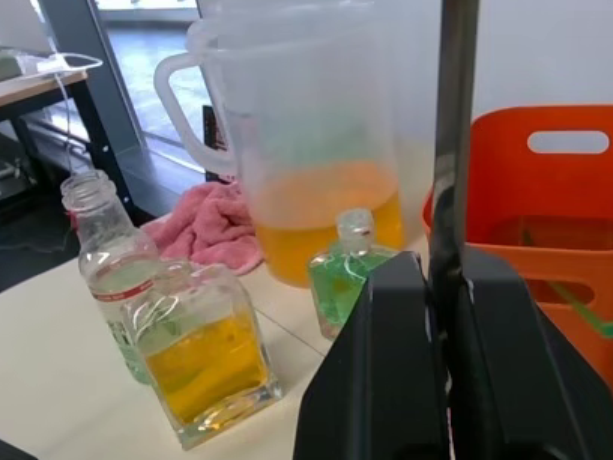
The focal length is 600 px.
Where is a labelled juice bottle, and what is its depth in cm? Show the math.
Pixel: (119, 260)
Edges: (90, 290), (157, 256)
Size in the image = √((157 − 90)² + (290 − 256)²) = 75 px
True size ≈ 6.0 cm
Depth = focal length × true size ÷ size in the image = 600 × 6.0 ÷ 75 = 48.0 cm
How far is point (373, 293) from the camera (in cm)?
7.6
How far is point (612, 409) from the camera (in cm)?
6.3
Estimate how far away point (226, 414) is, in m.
0.468
